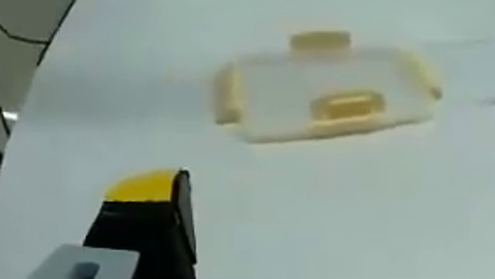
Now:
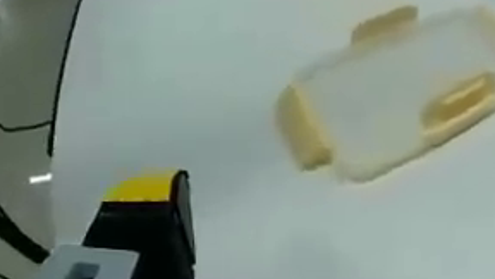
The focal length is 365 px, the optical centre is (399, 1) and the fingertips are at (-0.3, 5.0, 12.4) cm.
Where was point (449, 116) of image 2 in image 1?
[335, 116]
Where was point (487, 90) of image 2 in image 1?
[373, 106]
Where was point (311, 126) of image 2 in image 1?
[233, 94]
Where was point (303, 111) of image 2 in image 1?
[232, 82]
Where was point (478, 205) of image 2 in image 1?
[332, 188]
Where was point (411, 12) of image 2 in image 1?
[345, 38]
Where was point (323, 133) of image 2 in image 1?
[239, 101]
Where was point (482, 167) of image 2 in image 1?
[348, 164]
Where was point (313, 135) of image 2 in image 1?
[231, 100]
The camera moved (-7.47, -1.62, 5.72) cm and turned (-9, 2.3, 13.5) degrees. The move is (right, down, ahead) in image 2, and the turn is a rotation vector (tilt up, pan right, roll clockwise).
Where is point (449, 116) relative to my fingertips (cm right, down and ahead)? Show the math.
Same point in image 1: (335, 116)
Lens distortion: small
Without the rotation = (335, 116) rotated by (9, -2.3, -13.5) degrees = (344, 69)
Parallax in x = 344 - 449 = -105 px
Pixels from centre = 344 - 399 = -55 px
Depth = (focal length * move right - pixels from centre * move ahead) / parallax = (365 * (-7.47) - (-55) * 5.72) / (-105) = (-2726.55 - (-314.6)) / (-105) = -2411.95 / (-105) = 23.0 cm
Right of the camera ≈ 3.3 cm
Down from the camera ≈ 7.5 cm
Offset = (right, down, depth) - fingertips = (3.3, 7.5, 23.0) - (-0.3, 5.0, 12.4) = (3.6, 2.5, 10.6) cm
Between the fingers? no
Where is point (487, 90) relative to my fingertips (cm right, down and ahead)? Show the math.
Same point in image 1: (373, 106)
Lens distortion: small
Without the rotation = (373, 106) rotated by (9, -2.3, -13.5) degrees = (377, 52)
Parallax in x = 377 - 487 = -110 px
Pixels from centre = 377 - 399 = -22 px
Depth = (focal length * move right - pixels from centre * move ahead) / parallax = (365 * (-7.47) - (-22) * 5.72) / (-110) = (-2726.55 - (-125.84)) / (-110) = -2600.71 / (-110) = 23.6 cm
Right of the camera ≈ 5.9 cm
Down from the camera ≈ 6.0 cm
Offset = (right, down, depth) - fingertips = (5.9, 6.0, 23.6) - (-0.3, 5.0, 12.4) = (6.2, 1.0, 11.2) cm
Between the fingers? no
